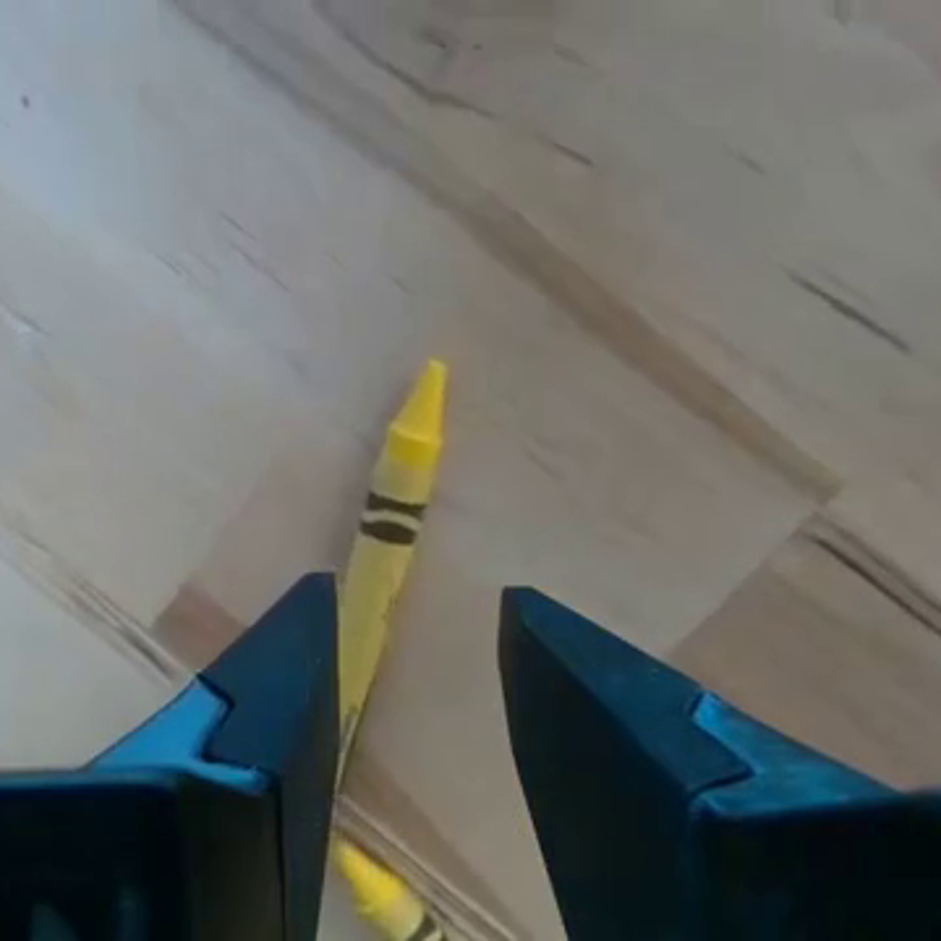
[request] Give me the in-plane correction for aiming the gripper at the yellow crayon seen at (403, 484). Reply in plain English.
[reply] The alignment correction needed for the yellow crayon seen at (403, 484) in the gripper's own frame is 4 mm to the left and 9 mm up.
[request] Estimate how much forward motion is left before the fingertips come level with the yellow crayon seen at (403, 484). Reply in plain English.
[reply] The gripper's remaining advance to be level with the yellow crayon seen at (403, 484) is 21 mm.
